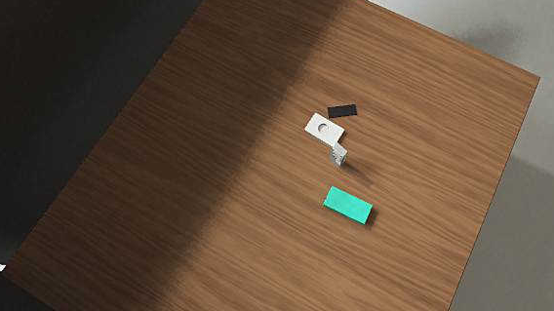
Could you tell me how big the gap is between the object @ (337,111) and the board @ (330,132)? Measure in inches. 0.3 inches
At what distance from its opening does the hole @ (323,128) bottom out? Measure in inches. 0.3 inches
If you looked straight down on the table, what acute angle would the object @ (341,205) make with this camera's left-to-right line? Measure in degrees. 27°
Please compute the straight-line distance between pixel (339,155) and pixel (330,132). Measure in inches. 4.0 inches
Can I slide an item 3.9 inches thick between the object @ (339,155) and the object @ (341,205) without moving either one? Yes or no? no
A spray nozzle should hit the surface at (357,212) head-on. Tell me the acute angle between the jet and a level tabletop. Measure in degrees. 90°
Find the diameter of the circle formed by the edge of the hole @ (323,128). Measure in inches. 1.0 inches
